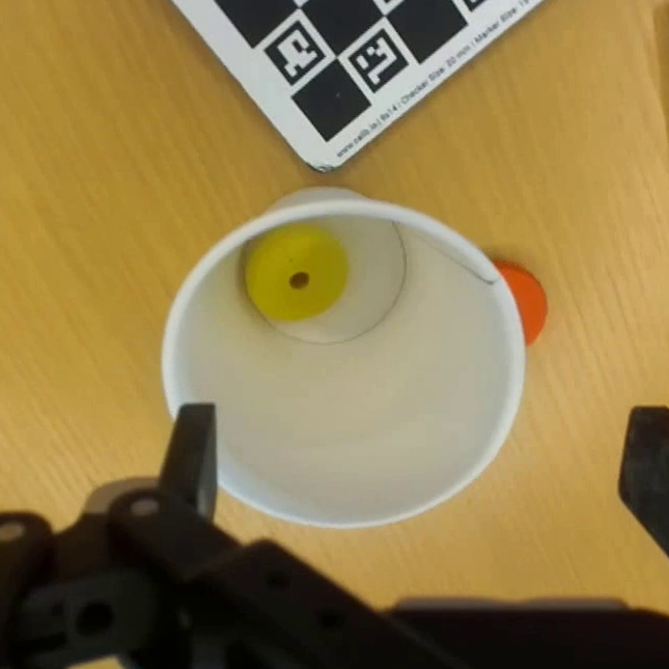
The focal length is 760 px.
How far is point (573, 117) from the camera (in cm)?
26.9
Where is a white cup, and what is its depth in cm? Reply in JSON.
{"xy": [374, 407], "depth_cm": 23.6}
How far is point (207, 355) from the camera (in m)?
0.22
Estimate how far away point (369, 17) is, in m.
0.25
